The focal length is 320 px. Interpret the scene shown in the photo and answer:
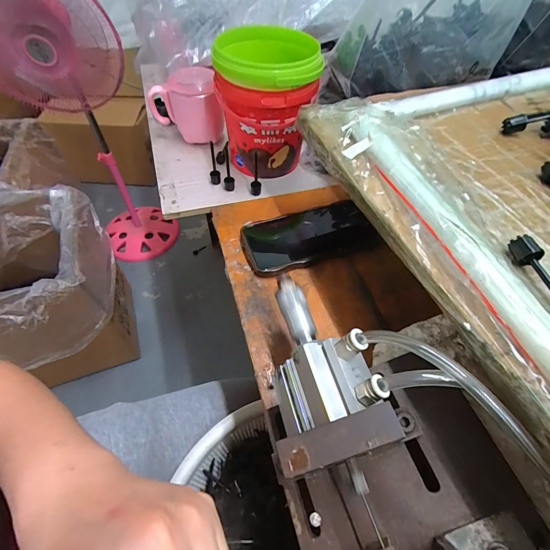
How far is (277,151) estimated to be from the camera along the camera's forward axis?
0.438m

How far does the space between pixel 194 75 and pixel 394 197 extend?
36.4 centimetres

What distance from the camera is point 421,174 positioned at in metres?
0.246

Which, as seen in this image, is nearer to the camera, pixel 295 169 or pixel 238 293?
pixel 238 293

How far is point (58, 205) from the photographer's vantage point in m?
0.791

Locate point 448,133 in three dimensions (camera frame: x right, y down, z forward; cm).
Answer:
(16.7, -13.6, 30.5)

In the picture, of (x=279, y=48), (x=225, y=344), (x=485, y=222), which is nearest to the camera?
(x=485, y=222)

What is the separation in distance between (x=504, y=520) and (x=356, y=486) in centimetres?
8.9

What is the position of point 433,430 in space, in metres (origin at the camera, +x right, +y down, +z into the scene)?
(0.114, 0.112, 0.227)

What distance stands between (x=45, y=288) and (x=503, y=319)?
0.747 meters

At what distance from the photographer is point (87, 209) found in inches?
31.29

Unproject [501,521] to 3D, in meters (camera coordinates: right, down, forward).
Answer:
(0.135, 0.147, 0.190)

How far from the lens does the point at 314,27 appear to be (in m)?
0.470

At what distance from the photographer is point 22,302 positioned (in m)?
0.626

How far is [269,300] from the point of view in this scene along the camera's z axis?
34.6cm

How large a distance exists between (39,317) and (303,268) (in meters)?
0.577

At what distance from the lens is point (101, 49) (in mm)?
901

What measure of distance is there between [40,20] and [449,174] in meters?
0.977

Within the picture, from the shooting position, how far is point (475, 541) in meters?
0.188

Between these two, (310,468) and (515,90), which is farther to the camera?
(515,90)

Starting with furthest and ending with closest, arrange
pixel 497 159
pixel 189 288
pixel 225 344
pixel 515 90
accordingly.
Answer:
pixel 189 288 → pixel 225 344 → pixel 515 90 → pixel 497 159

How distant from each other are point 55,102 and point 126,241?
0.535 meters

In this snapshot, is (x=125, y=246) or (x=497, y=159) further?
(x=125, y=246)
